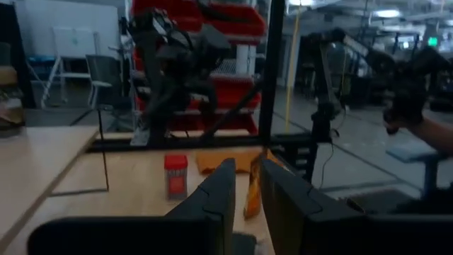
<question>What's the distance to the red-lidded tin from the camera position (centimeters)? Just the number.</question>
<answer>45.7</answer>
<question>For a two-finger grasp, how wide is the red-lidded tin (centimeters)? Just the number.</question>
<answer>4.0</answer>
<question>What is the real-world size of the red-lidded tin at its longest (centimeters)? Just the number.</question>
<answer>9.0</answer>
